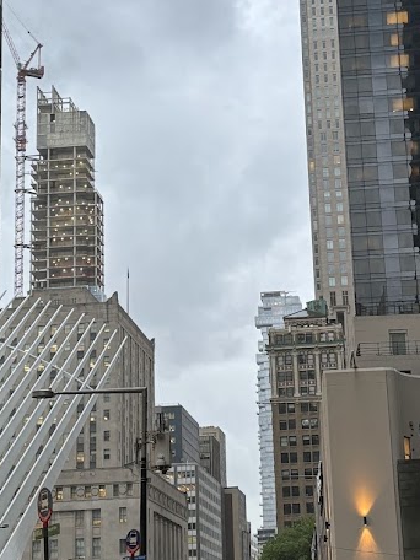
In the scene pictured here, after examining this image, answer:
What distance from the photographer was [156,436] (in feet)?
108

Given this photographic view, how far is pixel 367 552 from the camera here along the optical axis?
80332 millimetres

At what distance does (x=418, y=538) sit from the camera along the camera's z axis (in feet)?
263

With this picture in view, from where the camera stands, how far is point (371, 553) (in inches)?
3158

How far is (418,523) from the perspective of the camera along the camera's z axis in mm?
80153

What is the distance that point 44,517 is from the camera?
20662mm
